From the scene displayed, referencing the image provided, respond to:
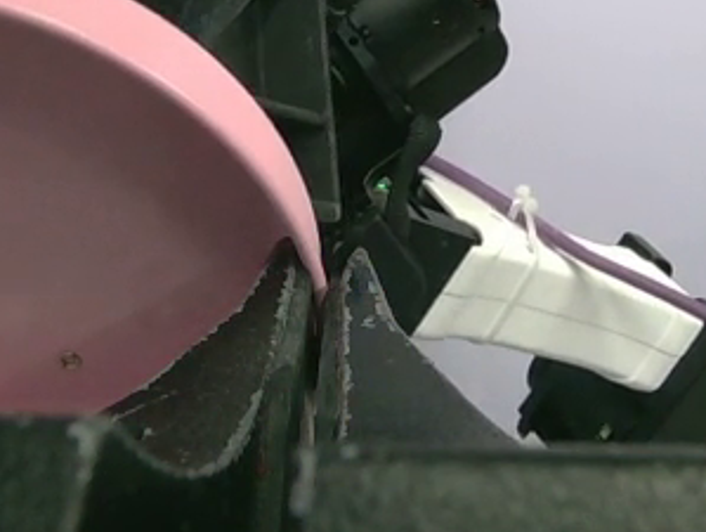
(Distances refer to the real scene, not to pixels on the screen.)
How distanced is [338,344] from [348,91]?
0.749ft

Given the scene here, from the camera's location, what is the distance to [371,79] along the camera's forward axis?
309 mm

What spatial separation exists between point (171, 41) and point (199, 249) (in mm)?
42

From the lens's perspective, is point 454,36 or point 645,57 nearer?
point 454,36

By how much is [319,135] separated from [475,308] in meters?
0.194

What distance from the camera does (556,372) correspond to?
547 millimetres

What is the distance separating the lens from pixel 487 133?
831 millimetres

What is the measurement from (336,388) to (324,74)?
143 mm

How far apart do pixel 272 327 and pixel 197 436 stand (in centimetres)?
3.1

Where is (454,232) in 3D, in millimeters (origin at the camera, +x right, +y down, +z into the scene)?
(40, -14, 365)

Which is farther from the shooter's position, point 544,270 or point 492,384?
point 492,384

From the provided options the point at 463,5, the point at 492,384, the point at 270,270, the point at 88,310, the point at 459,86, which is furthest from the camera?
the point at 492,384

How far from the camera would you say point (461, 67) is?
0.329m

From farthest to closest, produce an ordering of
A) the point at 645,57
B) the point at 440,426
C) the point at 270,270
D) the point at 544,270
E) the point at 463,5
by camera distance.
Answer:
the point at 645,57, the point at 544,270, the point at 463,5, the point at 270,270, the point at 440,426

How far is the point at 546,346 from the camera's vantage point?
441 millimetres

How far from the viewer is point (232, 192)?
144 mm

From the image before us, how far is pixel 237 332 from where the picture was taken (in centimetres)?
10.5

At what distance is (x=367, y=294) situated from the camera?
11.9 centimetres

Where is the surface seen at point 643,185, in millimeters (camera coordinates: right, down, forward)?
(266, -74, 838)

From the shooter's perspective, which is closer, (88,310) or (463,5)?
(88,310)

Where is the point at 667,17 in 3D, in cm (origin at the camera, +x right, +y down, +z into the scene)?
(27.7, -21.7, 78.8)

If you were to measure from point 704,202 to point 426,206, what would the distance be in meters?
0.548

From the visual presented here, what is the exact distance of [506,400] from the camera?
0.912 metres
